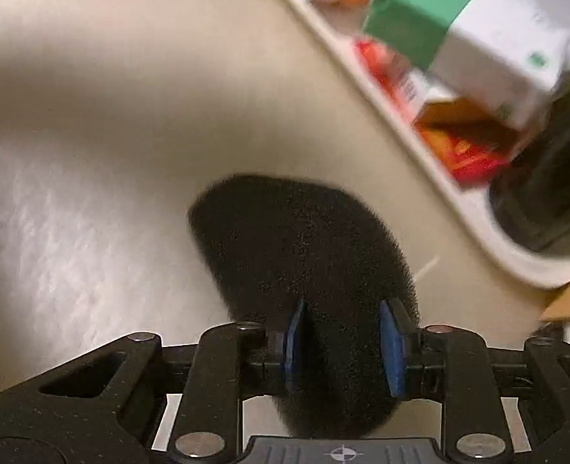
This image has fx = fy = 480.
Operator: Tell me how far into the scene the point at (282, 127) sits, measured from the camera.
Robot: 29.2 centimetres, roughly.
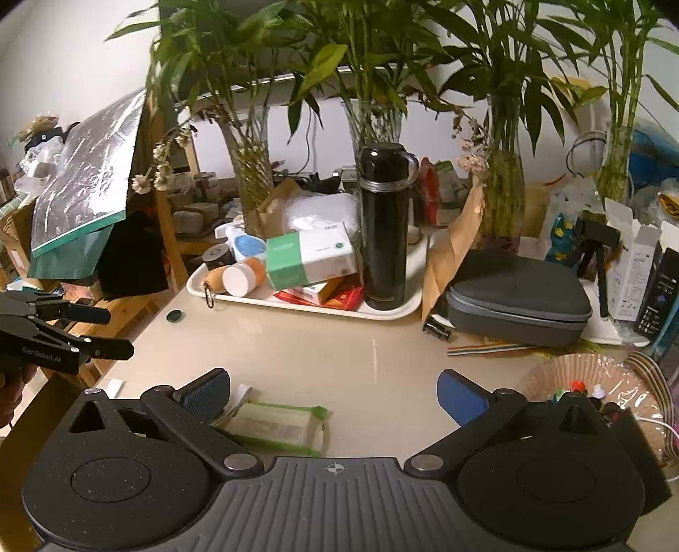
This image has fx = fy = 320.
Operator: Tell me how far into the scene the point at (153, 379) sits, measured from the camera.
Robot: 40.6 centimetres, roughly.
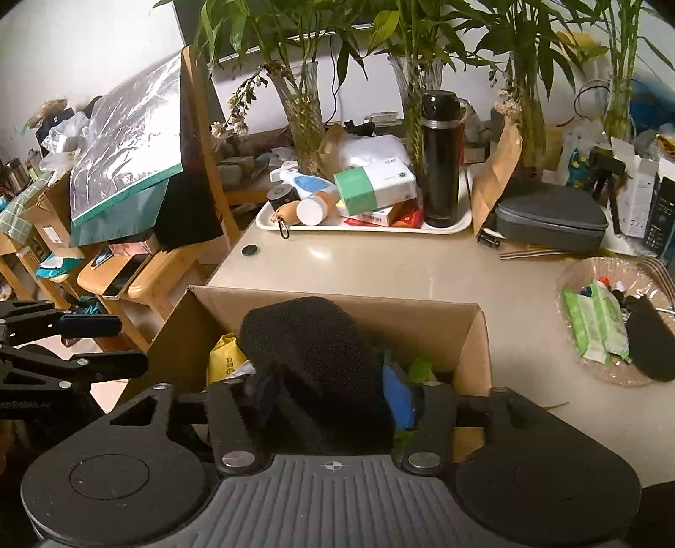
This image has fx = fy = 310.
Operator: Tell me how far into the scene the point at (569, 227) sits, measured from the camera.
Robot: 39.5 centimetres, roughly.
